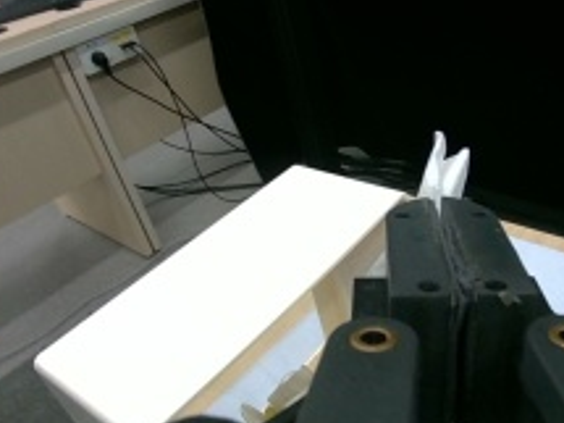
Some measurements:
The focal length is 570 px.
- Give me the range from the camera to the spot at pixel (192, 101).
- 69.8 inches
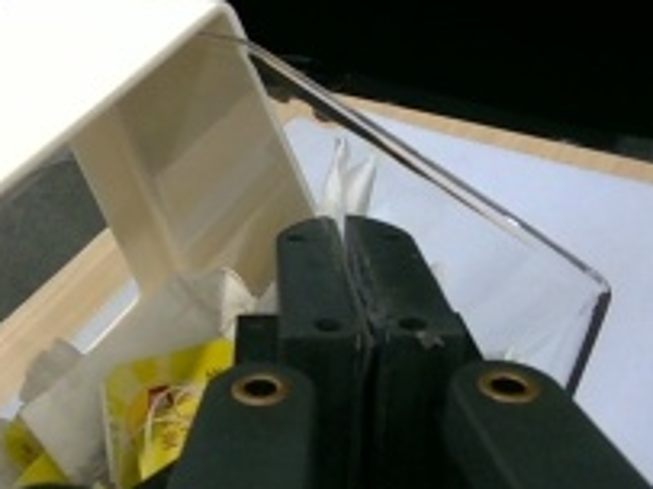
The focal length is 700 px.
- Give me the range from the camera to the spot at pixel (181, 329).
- 6.1 inches
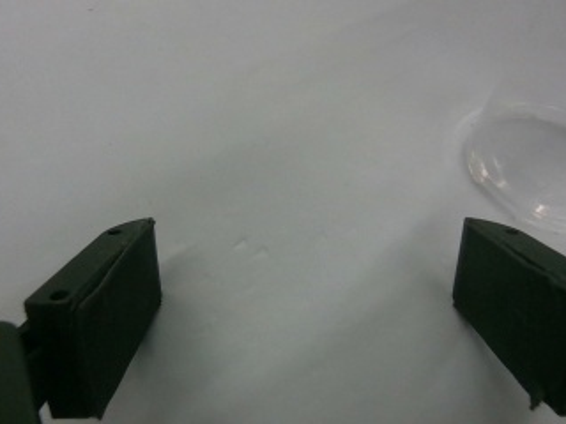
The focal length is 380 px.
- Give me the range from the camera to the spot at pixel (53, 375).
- 2.4 inches
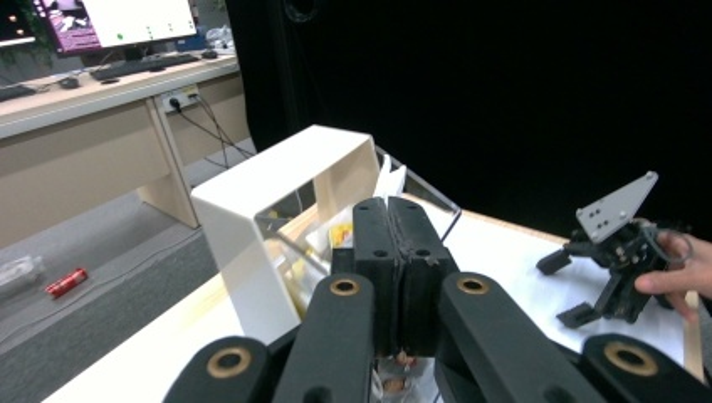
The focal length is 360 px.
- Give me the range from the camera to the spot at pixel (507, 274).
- 19.9 inches
